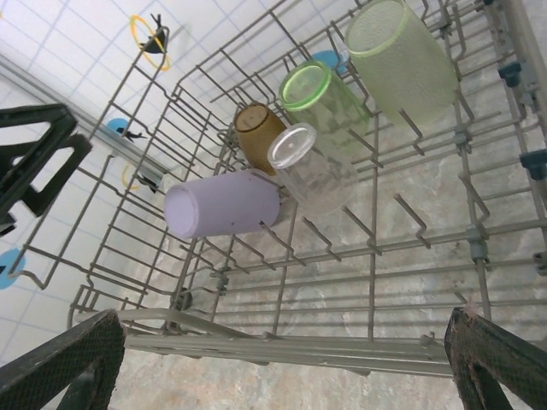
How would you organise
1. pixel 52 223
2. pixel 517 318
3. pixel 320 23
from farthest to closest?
pixel 52 223
pixel 320 23
pixel 517 318

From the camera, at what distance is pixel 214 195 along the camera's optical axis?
0.37 m

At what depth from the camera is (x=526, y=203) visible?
28.1cm

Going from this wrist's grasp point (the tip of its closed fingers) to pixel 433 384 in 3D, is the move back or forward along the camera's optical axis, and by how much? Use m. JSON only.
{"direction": "forward", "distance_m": 0.164}

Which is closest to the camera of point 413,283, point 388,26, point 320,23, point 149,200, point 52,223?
point 388,26

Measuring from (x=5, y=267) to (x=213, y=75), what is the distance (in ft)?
1.86

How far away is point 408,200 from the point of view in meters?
0.36

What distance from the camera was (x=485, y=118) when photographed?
32.9 centimetres

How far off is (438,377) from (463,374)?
20.9cm

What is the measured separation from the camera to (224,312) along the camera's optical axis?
44.9 centimetres

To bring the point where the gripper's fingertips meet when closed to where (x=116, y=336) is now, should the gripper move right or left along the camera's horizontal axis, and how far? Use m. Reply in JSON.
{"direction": "left", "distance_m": 0.047}

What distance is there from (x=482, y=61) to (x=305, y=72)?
206 millimetres

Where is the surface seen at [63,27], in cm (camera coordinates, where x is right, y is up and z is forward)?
(-39.7, 33.1, 61.6)

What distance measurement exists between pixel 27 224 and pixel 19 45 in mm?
367

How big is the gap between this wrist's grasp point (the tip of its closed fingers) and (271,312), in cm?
32.1

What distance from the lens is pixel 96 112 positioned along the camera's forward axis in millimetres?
806

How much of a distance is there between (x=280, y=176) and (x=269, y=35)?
0.32 meters

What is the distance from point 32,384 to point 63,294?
2.652 ft

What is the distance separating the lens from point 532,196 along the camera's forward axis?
279 millimetres

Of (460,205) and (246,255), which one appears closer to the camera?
(460,205)

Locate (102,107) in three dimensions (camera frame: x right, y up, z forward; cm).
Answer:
(-41.4, 23.3, 78.6)

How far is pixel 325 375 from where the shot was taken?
0.32 meters

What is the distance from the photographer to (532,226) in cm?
24.9

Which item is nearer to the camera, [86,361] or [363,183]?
[86,361]

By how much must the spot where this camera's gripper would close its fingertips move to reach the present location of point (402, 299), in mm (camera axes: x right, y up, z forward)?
(115, -53, 215)

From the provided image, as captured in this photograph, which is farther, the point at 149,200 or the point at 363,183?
the point at 149,200

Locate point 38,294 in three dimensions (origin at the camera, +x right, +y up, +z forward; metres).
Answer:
(-0.502, -0.187, 0.698)
